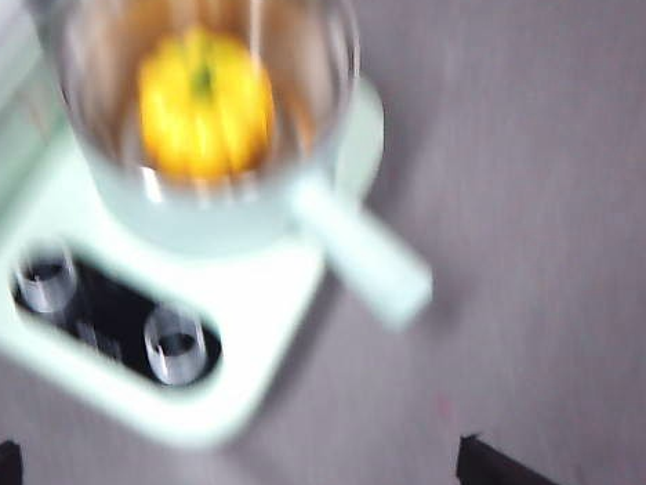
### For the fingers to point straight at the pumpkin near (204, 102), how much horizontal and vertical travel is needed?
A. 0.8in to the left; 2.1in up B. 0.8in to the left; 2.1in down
A.

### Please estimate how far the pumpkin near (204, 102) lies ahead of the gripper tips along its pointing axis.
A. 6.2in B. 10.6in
B.

